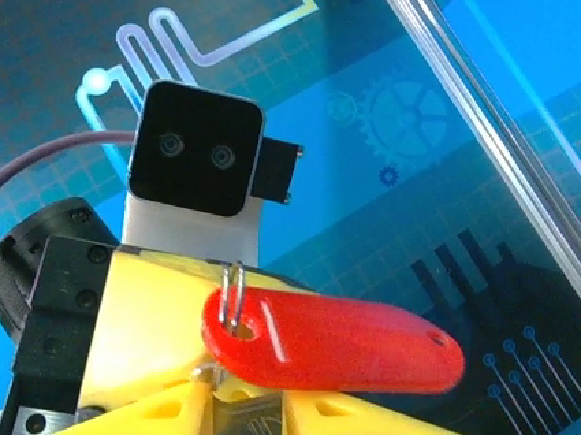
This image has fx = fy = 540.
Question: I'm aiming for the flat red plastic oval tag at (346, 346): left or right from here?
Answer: The flat red plastic oval tag at (346, 346)? right.

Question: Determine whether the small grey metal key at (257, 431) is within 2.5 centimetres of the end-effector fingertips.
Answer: Yes

